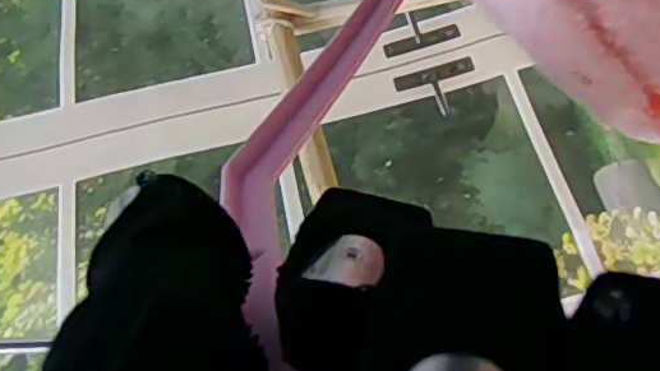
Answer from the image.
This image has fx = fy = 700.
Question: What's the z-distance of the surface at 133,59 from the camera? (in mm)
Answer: 676 mm.

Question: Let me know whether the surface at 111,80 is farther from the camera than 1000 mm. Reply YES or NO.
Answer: NO.

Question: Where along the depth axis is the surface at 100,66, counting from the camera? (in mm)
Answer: 675 mm.

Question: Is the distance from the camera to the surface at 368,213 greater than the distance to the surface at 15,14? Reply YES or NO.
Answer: NO.

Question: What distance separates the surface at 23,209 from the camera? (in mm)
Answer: 602 mm.

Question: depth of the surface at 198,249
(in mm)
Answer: 115 mm.

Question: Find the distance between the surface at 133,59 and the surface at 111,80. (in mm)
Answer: 30 mm.

